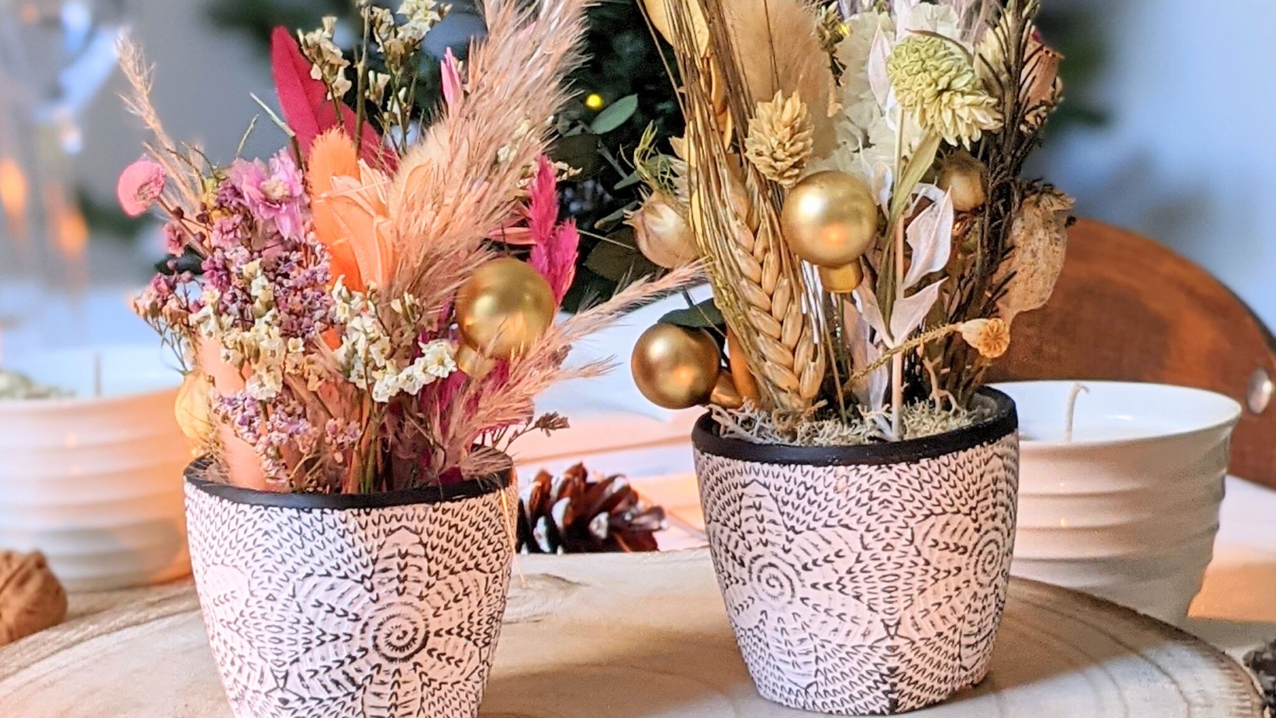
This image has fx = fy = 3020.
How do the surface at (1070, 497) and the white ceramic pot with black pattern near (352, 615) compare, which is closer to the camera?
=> the white ceramic pot with black pattern near (352, 615)
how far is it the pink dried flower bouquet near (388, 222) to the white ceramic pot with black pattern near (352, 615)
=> 9.3 centimeters
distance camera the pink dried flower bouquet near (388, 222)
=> 68.3 centimeters
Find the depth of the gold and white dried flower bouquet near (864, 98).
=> 73.5 centimeters
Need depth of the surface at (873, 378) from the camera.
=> 74.4 centimeters
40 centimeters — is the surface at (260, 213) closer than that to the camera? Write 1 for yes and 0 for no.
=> 0
